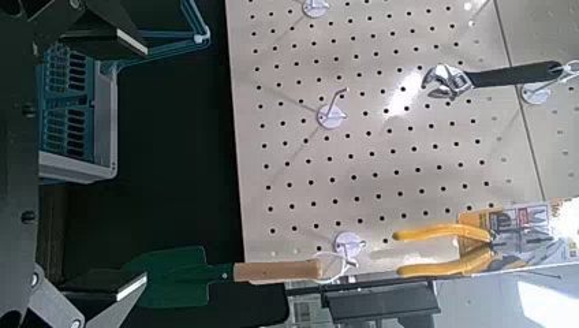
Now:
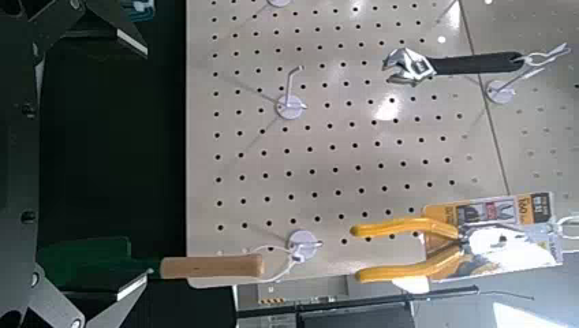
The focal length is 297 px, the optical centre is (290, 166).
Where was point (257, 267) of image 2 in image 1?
[317, 271]
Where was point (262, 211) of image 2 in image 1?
[310, 215]
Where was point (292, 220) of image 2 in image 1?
[337, 223]
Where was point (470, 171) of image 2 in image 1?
[504, 172]
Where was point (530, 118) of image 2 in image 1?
[566, 118]
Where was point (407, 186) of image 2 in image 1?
[443, 188]
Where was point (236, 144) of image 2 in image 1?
[283, 153]
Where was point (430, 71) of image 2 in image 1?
[468, 85]
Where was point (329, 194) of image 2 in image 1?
[370, 198]
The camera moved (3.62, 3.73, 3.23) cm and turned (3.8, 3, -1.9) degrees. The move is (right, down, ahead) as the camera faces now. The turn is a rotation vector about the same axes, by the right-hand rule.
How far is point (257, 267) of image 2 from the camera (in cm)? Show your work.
Same point in image 1: (317, 271)
Lens distortion: small
Corrected for the turn = (317, 271) rotated by (-3.8, -3, 1.9) degrees = (298, 294)
Parallax in x = 298 - 257 = 41 px
Pixels from centre = 298 - 290 = 8 px
Depth = (focal length * move right - pixels from centre * move ahead) / parallax = (297 * 3.62 - 8 * 3.23) / 41 = (1075.14 - 25.84) / 41 = 1049.3 / 41 = 25.6 cm
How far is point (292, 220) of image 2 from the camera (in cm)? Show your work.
Same point in image 1: (337, 223)
Lens distortion: small
Corrected for the turn = (337, 223) rotated by (-3.8, -3, 1.9) degrees = (320, 245)
Parallax in x = 320 - 292 = 28 px
Pixels from centre = 320 - 290 = 30 px
Depth = (focal length * move right - pixels from centre * move ahead) / parallax = (297 * 3.62 - 30 * 3.23) / 28 = (1075.14 - 96.9) / 28 = 978.24 / 28 = 34.9 cm
